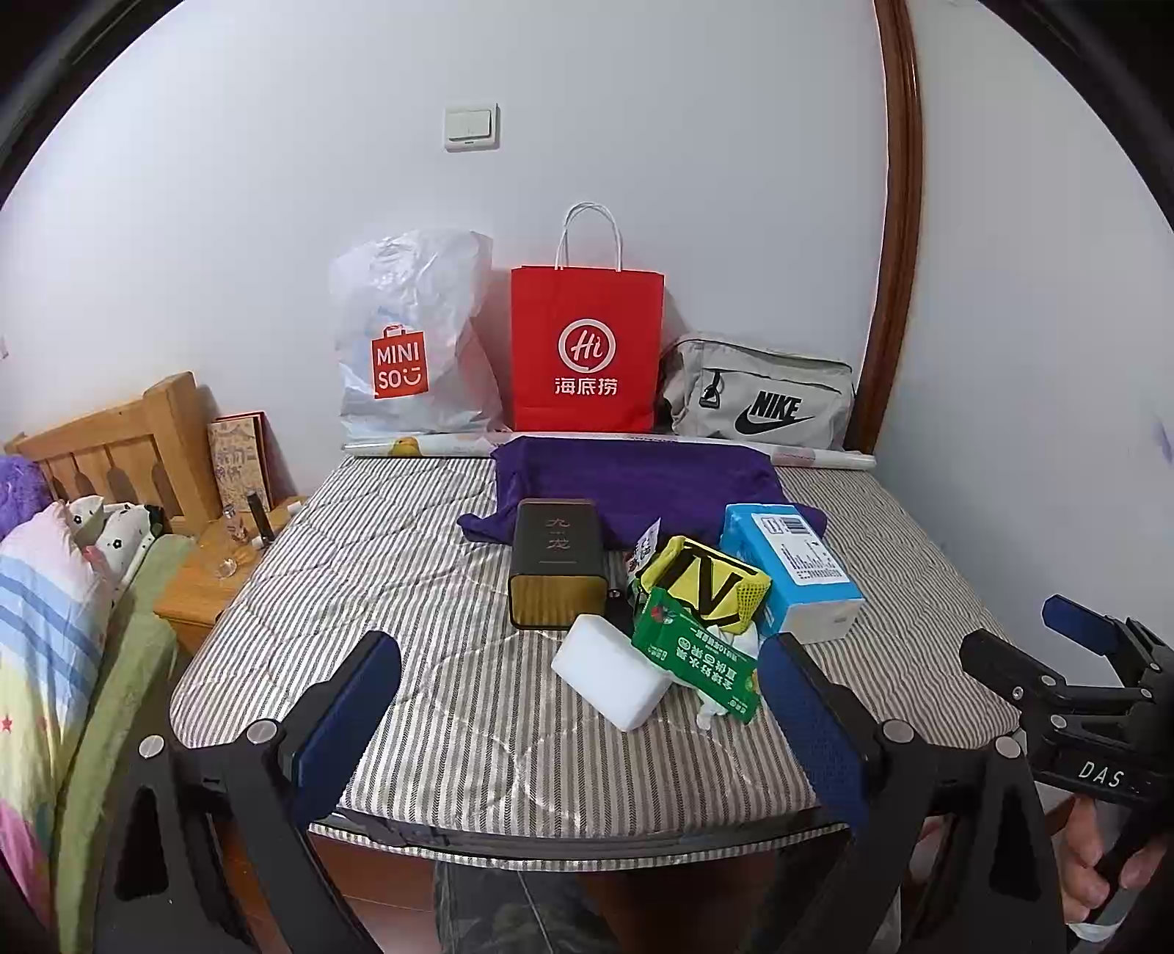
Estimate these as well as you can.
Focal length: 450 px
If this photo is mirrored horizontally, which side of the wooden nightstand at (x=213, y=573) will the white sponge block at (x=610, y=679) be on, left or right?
left
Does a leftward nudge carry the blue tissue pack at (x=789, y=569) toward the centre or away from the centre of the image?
toward the centre
